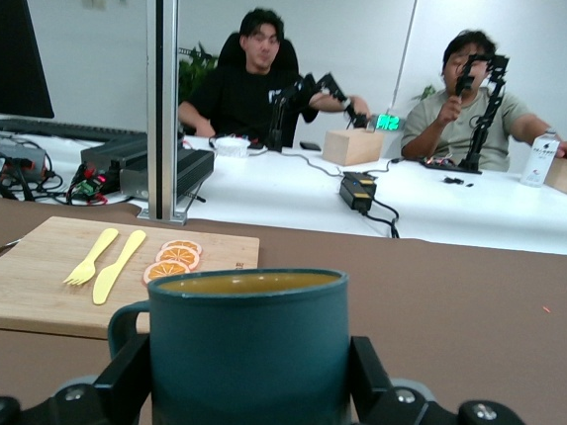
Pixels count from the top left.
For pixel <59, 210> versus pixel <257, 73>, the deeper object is pixel <257, 73>.
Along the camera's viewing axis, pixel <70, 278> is 0.44 metres out.
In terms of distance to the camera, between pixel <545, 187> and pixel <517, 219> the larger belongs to pixel <545, 187>.
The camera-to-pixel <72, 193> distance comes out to 0.71 metres.
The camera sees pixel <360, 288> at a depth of 0.53 metres.
